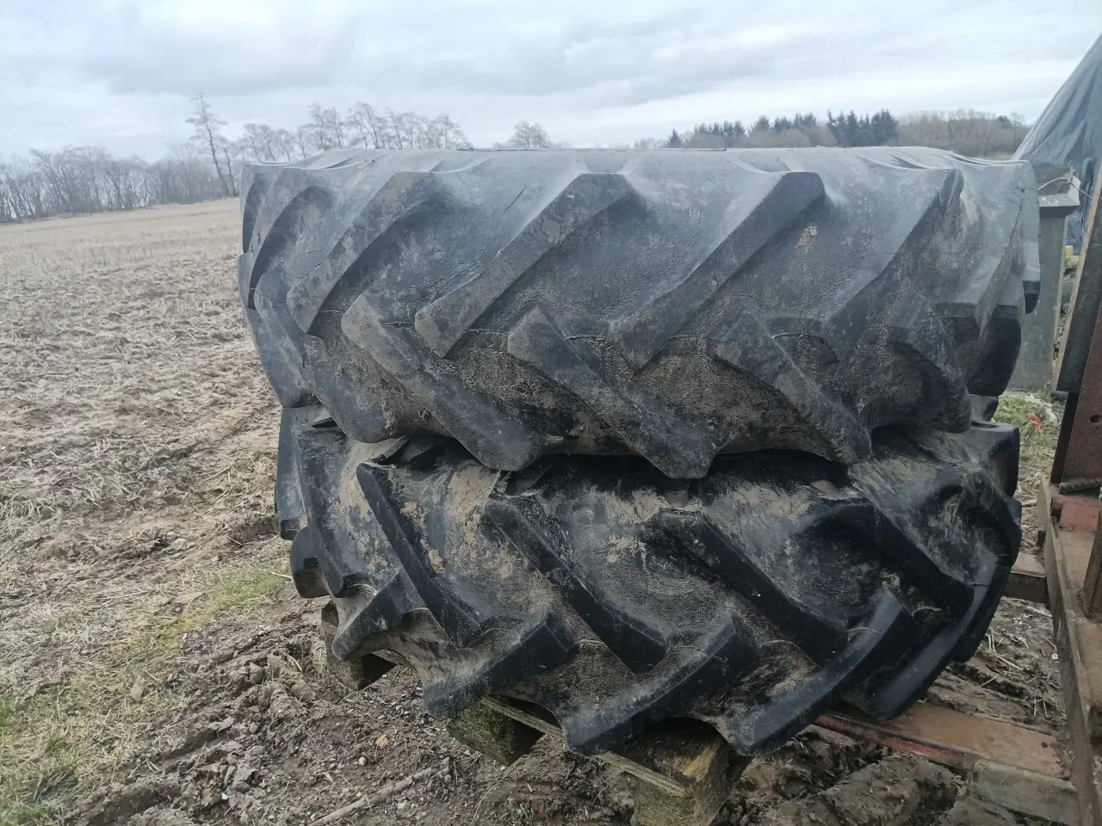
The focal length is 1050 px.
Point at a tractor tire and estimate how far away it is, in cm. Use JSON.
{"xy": [640, 296], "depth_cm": 193.8}
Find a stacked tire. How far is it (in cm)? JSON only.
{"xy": [646, 423], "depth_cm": 197.5}
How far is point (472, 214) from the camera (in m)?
2.050
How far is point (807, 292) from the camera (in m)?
1.963
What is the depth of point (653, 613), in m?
2.064
